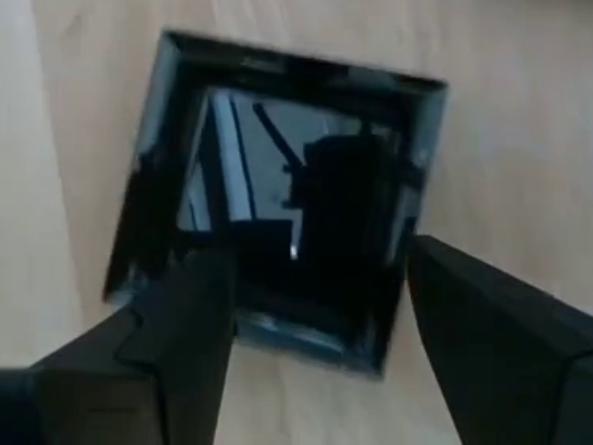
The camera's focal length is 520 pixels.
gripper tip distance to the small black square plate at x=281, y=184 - 1.8 cm
